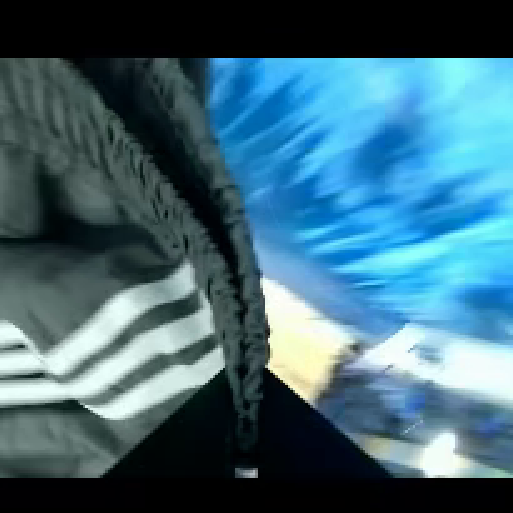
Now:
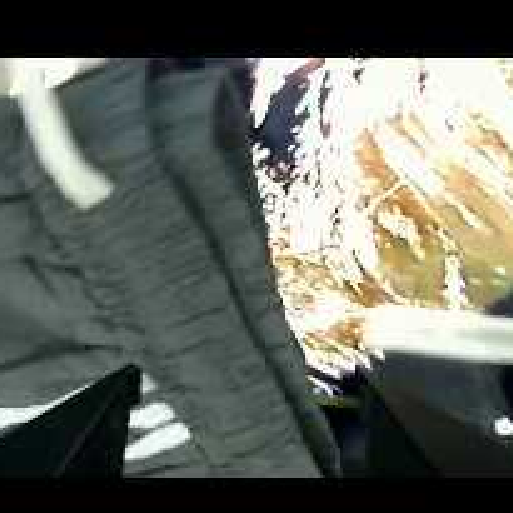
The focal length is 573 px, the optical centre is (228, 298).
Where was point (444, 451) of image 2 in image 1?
on the gripper
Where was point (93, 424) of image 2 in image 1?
on the gripper
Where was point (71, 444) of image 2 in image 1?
on the gripper
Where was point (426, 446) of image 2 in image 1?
on the gripper
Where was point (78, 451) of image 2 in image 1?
on the gripper
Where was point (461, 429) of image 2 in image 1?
on the gripper
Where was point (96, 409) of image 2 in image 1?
on the gripper
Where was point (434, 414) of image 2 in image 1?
on the gripper
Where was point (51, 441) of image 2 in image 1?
on the gripper
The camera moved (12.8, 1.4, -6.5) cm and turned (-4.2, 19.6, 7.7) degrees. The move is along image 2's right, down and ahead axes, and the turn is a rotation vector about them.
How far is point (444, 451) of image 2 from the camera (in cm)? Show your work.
Match in image 1: it moves with the camera, so can't triangulate
Estimated depth ~ 11.9 cm
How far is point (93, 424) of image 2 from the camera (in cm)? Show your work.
Match in image 1: it moves with the camera, so can't triangulate
Estimated depth ~ 12.8 cm
